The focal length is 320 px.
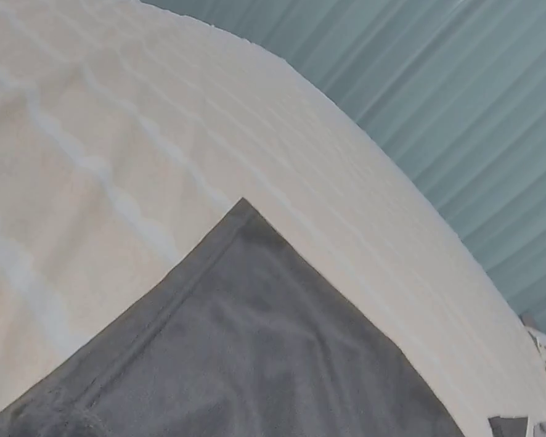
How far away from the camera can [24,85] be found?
0.196 metres

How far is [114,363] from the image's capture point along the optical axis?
103 millimetres

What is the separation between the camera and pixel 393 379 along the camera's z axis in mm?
209

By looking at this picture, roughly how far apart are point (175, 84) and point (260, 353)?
1.071ft

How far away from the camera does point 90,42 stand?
0.318m

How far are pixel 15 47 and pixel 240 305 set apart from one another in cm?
30.3

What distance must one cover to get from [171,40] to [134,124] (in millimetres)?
341

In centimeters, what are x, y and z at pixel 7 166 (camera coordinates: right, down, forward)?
(-13.9, -3.6, 14.1)

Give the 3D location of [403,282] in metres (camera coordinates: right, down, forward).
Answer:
(0.164, 0.074, 0.386)

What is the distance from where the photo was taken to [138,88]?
298 millimetres

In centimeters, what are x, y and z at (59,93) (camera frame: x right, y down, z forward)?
(-15.6, -10.3, 21.3)

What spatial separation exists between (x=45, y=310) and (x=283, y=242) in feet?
0.539

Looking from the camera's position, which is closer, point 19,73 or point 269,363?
point 269,363

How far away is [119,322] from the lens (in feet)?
0.400

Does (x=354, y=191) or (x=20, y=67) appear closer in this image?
(x=20, y=67)

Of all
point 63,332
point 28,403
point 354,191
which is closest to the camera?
point 28,403

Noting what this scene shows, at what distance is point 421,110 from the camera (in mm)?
1414

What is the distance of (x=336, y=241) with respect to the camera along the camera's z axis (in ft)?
1.075

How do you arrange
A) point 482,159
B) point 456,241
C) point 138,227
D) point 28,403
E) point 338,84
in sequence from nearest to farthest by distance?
point 28,403 → point 138,227 → point 456,241 → point 482,159 → point 338,84

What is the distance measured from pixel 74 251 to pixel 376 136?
5.081 ft

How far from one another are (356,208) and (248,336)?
0.336 metres

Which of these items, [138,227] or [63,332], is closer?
[63,332]

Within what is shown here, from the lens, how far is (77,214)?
0.150 metres
